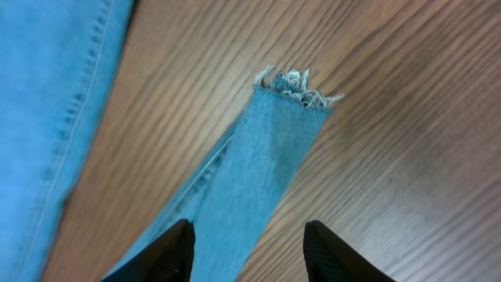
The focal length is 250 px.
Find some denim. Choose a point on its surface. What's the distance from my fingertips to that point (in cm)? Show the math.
Where the fingertips would meet: at (247, 233), depth ≈ 9.5 cm
Denim: at (227, 198), depth ≈ 24.6 cm
Ahead = object depth − fingertip depth = 24.6 − 9.5 = 15.1 cm
Right of the fingertips ≈ -2.0 cm
Down from the fingertips ≈ 2.2 cm
Straight-line distance = √(ahead² + right² + down²) = √(15.1² + (-2.0)² + 2.2²) = 15.4 cm
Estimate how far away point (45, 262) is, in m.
0.305
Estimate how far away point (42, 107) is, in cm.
26.7
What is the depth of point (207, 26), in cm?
22.2
